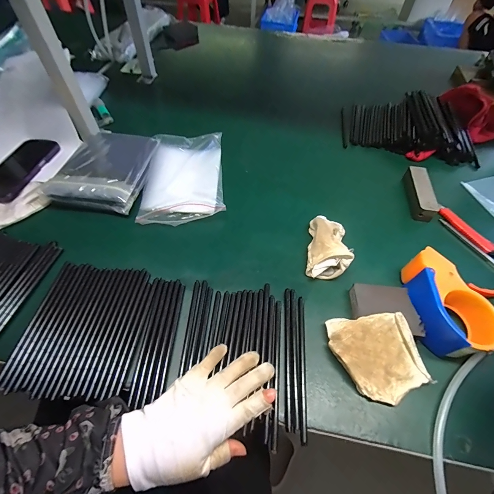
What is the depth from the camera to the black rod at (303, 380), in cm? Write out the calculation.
Edges: (300, 297), (303, 445)
Real size across the line of sight ≈ 18.7 cm
Apparent size = √((303 − 300)² + (445 − 297)²) = 148 px
Focal length ≈ 270 px
Depth = focal length × real size ÷ apparent size = 270 × 18.7 ÷ 148 = 34.1 cm
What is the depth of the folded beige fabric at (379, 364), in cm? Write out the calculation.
Edges: (359, 317), (398, 404)
Real size across the line of sight ≈ 11.8 cm
Apparent size = √((398 − 359)² + (404 − 317)²) = 95 px
Depth = focal length × real size ÷ apparent size = 270 × 11.8 ÷ 95 = 33.5 cm
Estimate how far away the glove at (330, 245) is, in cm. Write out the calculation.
Edges: (323, 216), (323, 280)
Real size across the line of sight ≈ 10.1 cm
Apparent size = 280 − 216 = 64 px
Depth = focal length × real size ÷ apparent size = 270 × 10.1 ÷ 64 = 42.6 cm
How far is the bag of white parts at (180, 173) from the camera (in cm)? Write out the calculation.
Edges: (176, 135), (176, 226)
Real size across the line of sight ≈ 17.4 cm
Apparent size = 226 − 135 = 91 px
Depth = focal length × real size ÷ apparent size = 270 × 17.4 ÷ 91 = 51.6 cm
